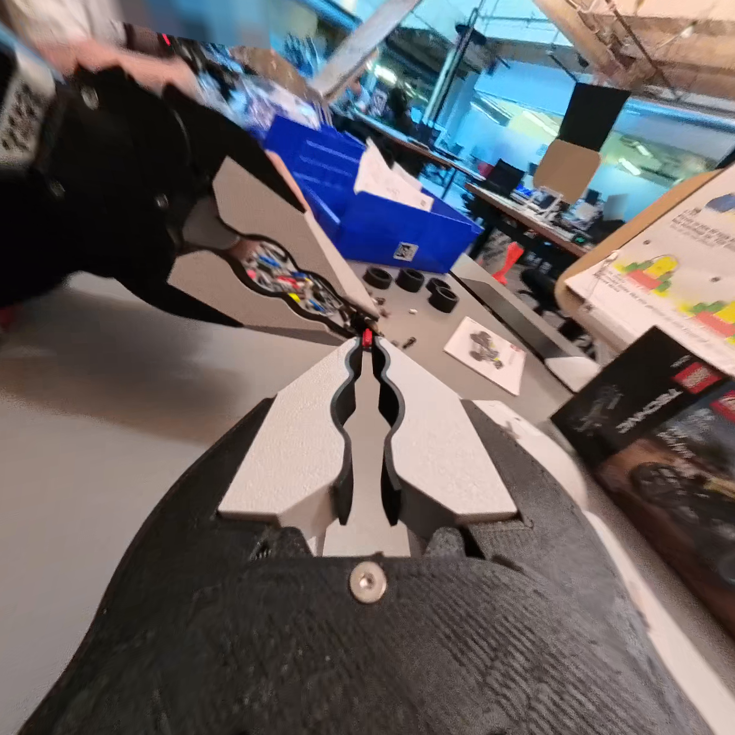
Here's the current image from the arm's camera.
For this image, is the camera closer to the spot at [120, 126] or not, when compared with the white booklet at [485, 360]? (Y/N)
Y.
Compute the depth of the blue plastic bin at [378, 214] in camera coordinates. A rough figure will do. Spell it out.
Forty-five centimetres.
The spot at [191, 149] further away than the spot at [634, 397]? (Y/N)
N.
